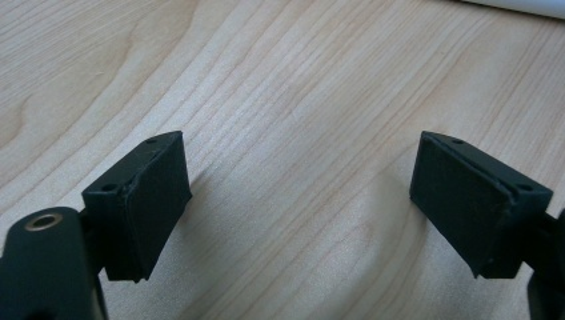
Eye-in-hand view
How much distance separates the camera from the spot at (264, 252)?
About 0.094 metres.
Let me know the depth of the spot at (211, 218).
About 0.098 metres.
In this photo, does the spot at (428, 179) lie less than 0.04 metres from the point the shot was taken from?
No.
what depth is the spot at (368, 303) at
About 0.088 metres.
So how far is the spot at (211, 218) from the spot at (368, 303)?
About 0.057 metres.
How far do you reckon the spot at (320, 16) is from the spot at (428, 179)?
About 0.096 metres.
